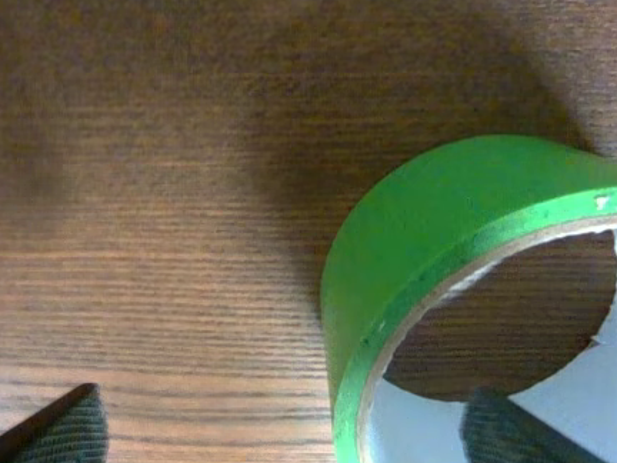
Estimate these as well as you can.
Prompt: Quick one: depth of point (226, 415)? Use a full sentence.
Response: Relative to the camera, point (226, 415) sits at a depth of 14.8 cm.

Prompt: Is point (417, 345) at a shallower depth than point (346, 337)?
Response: no

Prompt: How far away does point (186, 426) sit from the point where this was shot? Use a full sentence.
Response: Measured from the camera, point (186, 426) is 14.9 cm away.

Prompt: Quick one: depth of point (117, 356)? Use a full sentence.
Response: From the viewpoint of this photo, point (117, 356) is 13.9 cm away.

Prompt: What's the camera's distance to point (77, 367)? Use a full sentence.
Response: From the viewpoint of this photo, point (77, 367) is 14.0 cm away.

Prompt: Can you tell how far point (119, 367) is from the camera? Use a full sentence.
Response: The range from the camera to point (119, 367) is 14.1 cm.

